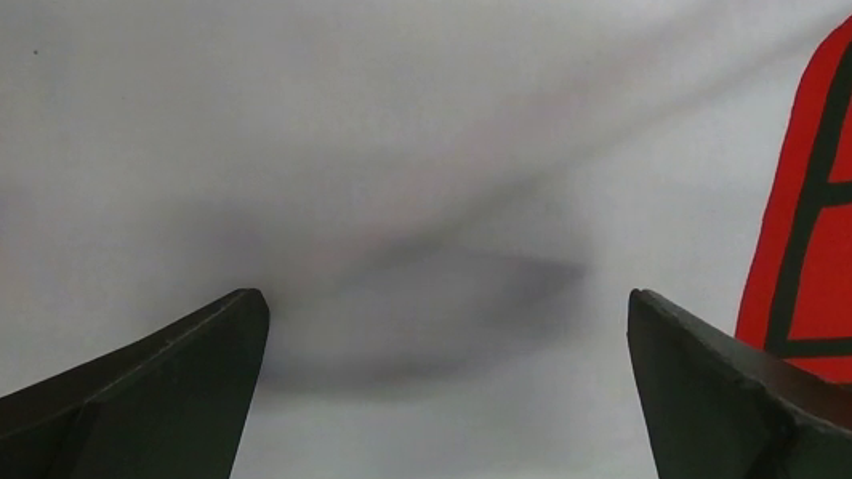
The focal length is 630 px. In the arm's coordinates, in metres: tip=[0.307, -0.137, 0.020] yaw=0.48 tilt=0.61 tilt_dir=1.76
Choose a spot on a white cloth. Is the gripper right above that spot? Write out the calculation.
White cloth: at (273, 47)
Going straight down, the gripper lands at: (436, 284)
Offset right in the picture ≈ -0.035 m
Offset up in the picture ≈ 0.059 m
Picture right, in the arm's axes = (cos(yaw), sin(yaw)) = (cos(0.48), sin(0.48)) = (0.887, 0.462)
Picture up, in the arm's axes = (-sin(yaw), cos(yaw)) = (-0.462, 0.887)
Move = offset right × picture right + offset up × picture up = -0.035 × (0.887, 0.462) + 0.059 × (-0.462, 0.887) = (-0.058, 0.036) m
Target = tip + move = (0.307, -0.137) + (-0.058, 0.036) = (0.249, -0.101) m
Distance to move = √((-0.058)² + 0.036²) = 0.068 m
Lined up (within 0.02 m)? 0.068 ≥ 0.02, so no
